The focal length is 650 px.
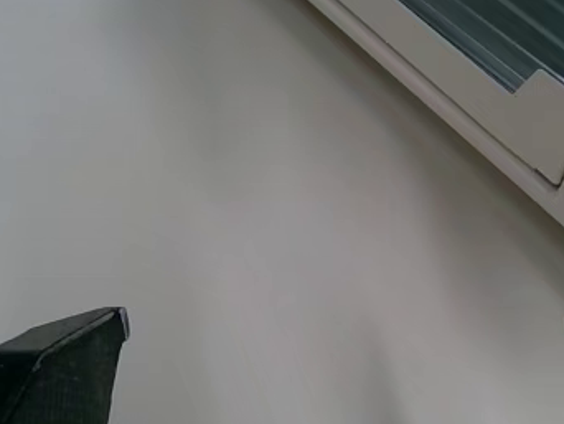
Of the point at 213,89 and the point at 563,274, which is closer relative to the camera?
the point at 563,274

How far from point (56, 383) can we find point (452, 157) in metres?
0.18

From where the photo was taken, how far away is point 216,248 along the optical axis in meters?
0.20

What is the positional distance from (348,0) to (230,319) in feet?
0.40

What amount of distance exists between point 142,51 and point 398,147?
0.12 meters

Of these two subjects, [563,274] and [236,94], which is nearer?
[563,274]

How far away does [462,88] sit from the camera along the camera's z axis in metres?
0.20

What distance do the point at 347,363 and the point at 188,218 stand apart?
0.238ft

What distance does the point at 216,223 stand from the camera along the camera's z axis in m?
0.21

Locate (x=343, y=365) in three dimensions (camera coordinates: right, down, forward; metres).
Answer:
(0.017, 0.041, 0.173)

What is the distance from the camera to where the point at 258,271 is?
7.78 inches

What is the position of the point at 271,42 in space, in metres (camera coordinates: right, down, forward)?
(-0.004, -0.071, 0.282)

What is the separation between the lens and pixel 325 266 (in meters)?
0.20

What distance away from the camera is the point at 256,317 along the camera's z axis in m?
0.19

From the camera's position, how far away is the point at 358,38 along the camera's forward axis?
9.34 inches

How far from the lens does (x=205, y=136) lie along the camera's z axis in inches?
9.47

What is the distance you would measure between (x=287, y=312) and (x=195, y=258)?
35mm

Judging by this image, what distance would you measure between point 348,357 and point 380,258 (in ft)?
0.12

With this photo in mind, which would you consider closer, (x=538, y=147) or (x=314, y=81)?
(x=538, y=147)

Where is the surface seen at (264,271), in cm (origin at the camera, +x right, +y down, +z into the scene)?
(-0.5, 1.8, 19.8)

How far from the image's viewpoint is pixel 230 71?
0.27 meters
